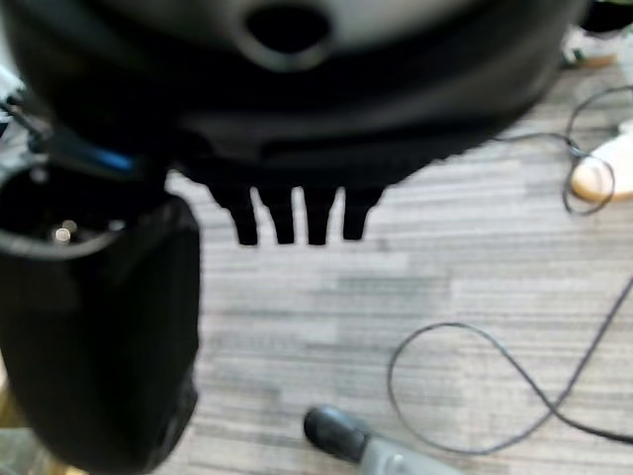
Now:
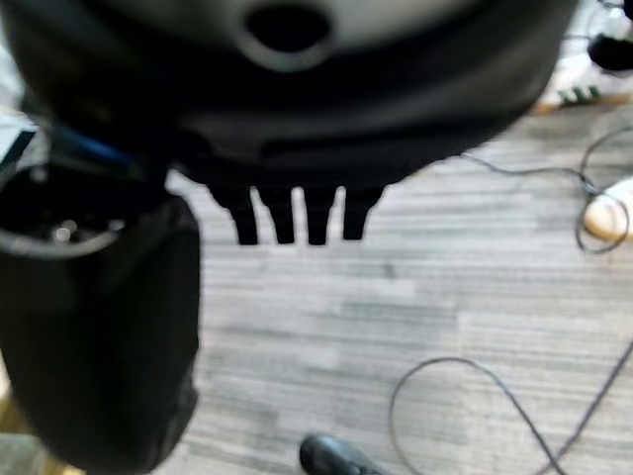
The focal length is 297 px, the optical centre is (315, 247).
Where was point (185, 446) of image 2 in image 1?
[191, 428]
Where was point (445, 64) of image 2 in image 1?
on the gripper
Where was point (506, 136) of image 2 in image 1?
hidden
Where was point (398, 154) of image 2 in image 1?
on the gripper
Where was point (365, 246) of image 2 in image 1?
hidden
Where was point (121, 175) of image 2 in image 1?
on the gripper
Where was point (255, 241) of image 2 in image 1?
on the gripper
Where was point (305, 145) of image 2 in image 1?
on the gripper
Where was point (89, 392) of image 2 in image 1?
on the gripper
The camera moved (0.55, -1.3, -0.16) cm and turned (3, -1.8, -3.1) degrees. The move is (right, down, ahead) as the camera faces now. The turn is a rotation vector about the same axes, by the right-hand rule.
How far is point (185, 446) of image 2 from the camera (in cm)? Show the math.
Match in image 1: (191, 428)
Lens distortion: small
With the camera's turn undone = (191, 428) rotated by (-3, 1.8, 3.1) degrees = (188, 440)
Shift in y = 440 - 446 = -6 px, too small to triangulate
Depth: about 53.8 cm
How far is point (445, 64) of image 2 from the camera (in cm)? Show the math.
Match in image 1: it moves with the camera, so can't triangulate
Depth: about 4.8 cm
